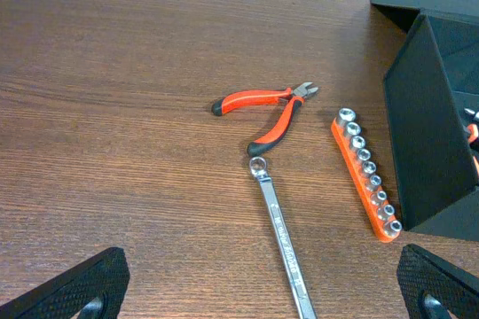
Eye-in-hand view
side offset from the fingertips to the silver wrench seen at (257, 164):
Left 0.6 cm.
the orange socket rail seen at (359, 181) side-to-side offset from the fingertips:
Right 8.0 cm.
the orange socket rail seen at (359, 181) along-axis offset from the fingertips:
13.8 cm.
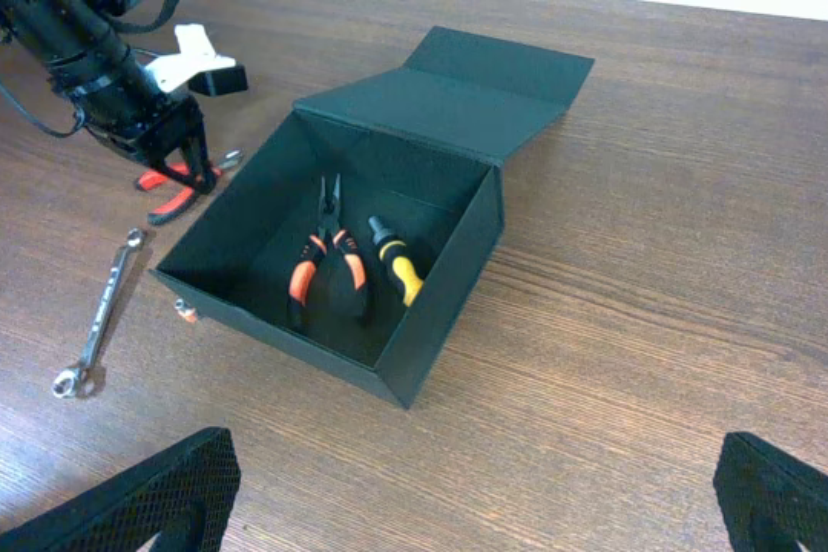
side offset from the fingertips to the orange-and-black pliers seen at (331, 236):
Left 13.2 cm.
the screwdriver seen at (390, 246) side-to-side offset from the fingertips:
Left 7.3 cm.
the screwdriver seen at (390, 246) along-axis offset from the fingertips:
31.5 cm.
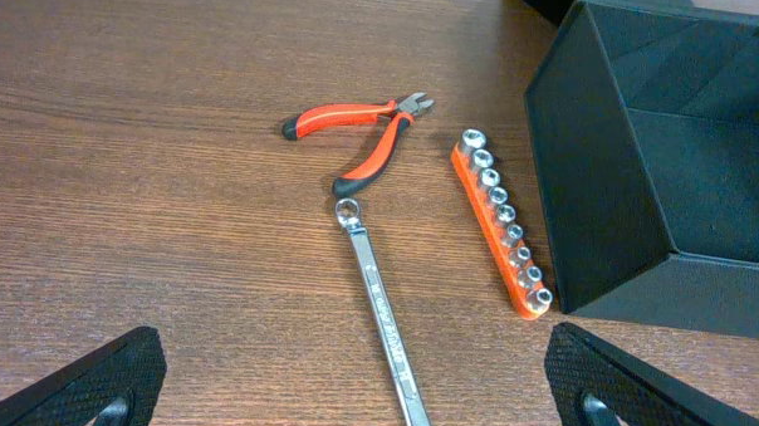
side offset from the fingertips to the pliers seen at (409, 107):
Right 3.7 cm.
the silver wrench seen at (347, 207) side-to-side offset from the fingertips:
Left 0.6 cm.
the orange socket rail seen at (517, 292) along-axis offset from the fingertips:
10.9 cm.
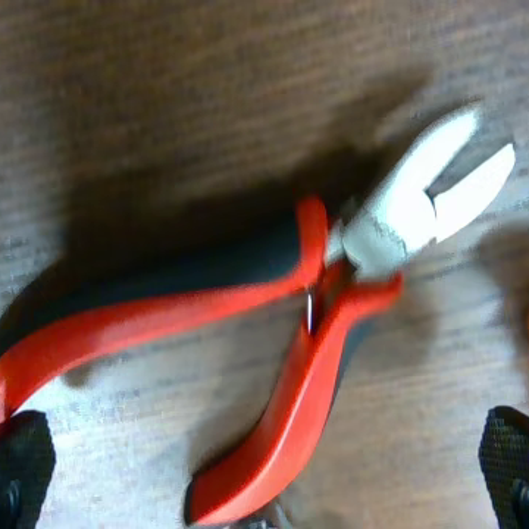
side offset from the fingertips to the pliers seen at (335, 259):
Right 1.2 cm.
